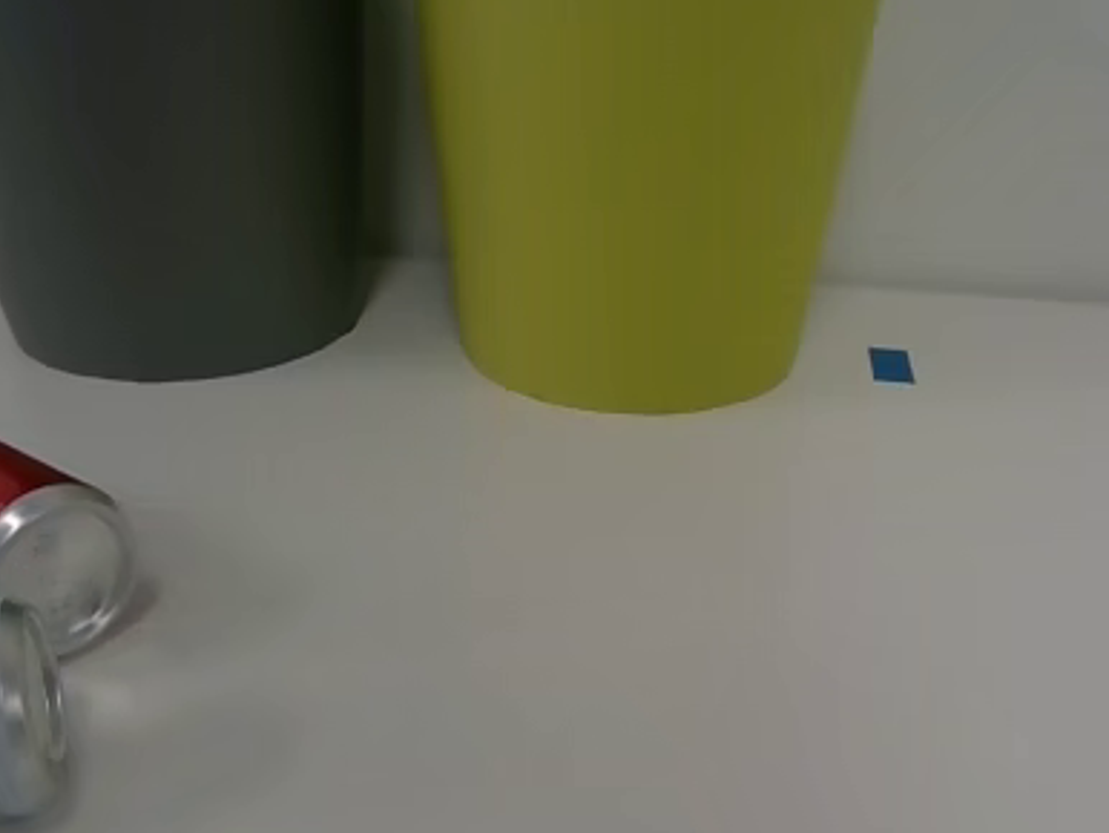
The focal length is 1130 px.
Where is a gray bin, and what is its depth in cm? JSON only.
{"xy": [156, 44], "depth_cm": 39.0}
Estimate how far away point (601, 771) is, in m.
0.300
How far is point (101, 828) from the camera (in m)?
0.274
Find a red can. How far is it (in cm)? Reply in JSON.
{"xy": [27, 532], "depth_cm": 29.8}
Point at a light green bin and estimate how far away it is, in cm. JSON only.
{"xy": [656, 58], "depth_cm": 38.1}
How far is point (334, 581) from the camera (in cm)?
36.3
